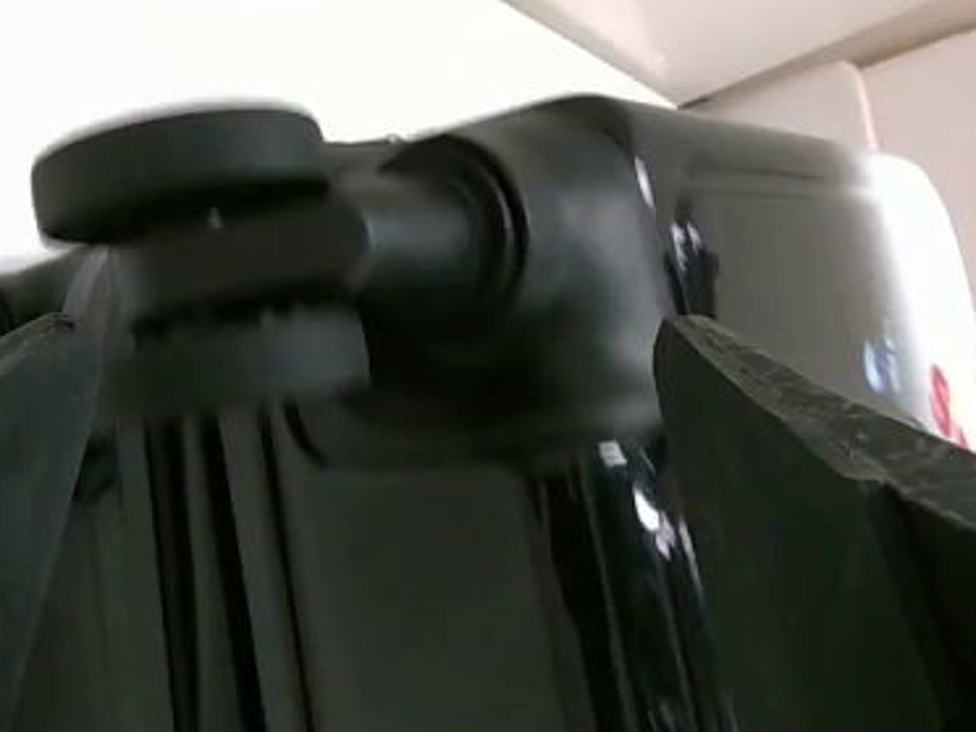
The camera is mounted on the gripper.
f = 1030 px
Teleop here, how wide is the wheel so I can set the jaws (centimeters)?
Looks like 1.8 cm.
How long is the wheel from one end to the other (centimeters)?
4.9 cm end to end.
